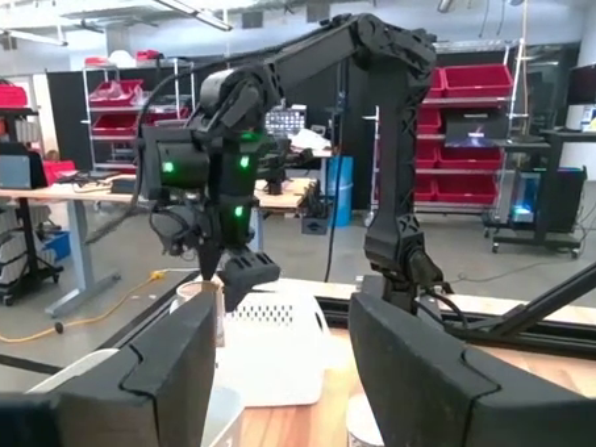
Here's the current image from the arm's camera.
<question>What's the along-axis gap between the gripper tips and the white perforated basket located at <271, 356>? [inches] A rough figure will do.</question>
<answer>12 in</answer>
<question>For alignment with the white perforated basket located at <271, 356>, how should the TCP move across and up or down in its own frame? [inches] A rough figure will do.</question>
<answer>right: 1 in / down: 9 in</answer>
